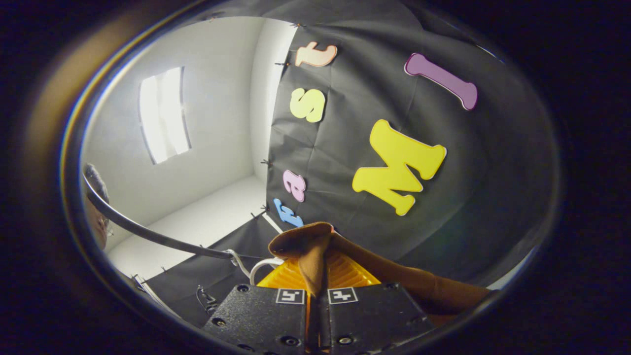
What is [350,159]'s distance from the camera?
0.639m

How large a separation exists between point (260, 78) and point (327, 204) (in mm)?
1778

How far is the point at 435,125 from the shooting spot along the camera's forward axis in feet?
1.163

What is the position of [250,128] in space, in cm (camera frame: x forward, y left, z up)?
(199.1, 93.5, 84.2)

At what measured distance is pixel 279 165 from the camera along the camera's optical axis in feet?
3.479

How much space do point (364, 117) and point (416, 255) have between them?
0.685m

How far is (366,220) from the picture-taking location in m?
0.665

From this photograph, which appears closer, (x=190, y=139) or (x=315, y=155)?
(x=315, y=155)

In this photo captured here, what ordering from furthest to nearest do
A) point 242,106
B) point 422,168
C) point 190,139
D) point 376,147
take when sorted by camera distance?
point 242,106
point 190,139
point 376,147
point 422,168

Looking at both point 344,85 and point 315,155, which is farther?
point 315,155

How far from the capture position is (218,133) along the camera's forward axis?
66.07 inches

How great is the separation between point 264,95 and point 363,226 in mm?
1737

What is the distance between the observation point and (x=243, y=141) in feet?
6.762

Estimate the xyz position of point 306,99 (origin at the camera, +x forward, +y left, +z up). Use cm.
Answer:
(70.4, 5.2, 46.9)

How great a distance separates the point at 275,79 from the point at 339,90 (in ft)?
3.676

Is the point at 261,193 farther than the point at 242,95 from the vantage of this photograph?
Yes

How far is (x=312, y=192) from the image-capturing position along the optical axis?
2.884 ft

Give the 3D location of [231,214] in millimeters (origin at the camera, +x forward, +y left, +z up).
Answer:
(1915, 1168, -521)

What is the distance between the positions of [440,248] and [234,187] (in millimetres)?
2593

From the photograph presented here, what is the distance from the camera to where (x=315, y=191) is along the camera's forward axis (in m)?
0.859

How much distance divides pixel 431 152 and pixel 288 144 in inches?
30.04

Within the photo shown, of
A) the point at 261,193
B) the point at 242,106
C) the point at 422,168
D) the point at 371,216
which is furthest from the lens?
the point at 261,193

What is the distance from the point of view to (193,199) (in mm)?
1834
